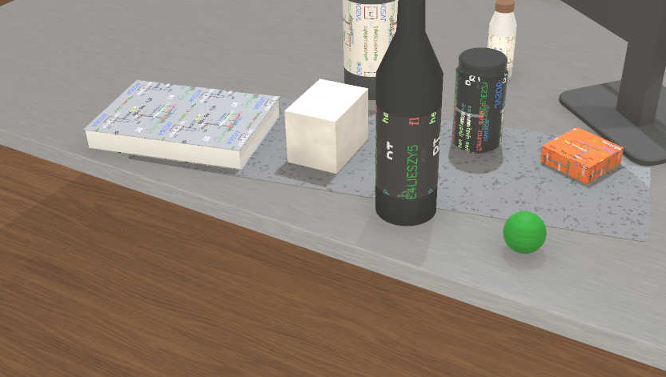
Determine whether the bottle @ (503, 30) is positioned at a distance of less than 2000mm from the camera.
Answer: Yep
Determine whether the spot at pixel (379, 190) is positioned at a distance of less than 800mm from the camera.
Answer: Nope
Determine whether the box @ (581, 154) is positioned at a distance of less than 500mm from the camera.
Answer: Nope
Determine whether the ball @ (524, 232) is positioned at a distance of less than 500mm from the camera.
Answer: Nope
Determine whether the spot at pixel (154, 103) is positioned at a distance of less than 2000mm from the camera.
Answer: Yep
